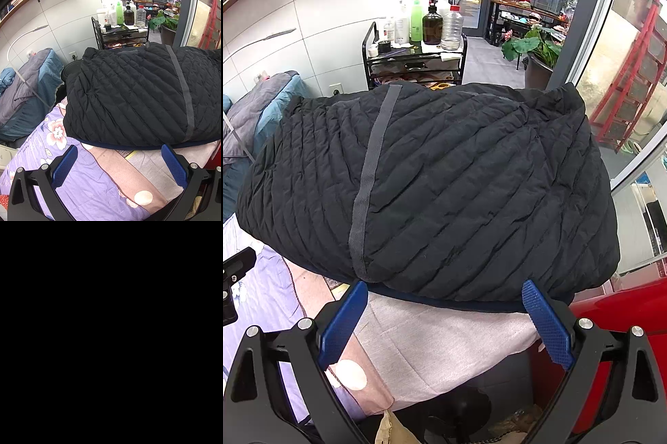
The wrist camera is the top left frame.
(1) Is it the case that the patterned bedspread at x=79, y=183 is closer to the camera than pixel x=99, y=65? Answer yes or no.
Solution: no
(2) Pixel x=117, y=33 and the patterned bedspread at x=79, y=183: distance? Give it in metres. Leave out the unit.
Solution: 0.876
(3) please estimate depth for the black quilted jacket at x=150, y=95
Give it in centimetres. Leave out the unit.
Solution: 19.9
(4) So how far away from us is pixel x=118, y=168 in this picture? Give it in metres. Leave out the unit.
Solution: 0.351
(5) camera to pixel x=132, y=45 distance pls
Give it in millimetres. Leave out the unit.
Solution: 680
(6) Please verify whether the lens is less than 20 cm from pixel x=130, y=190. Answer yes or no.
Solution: no
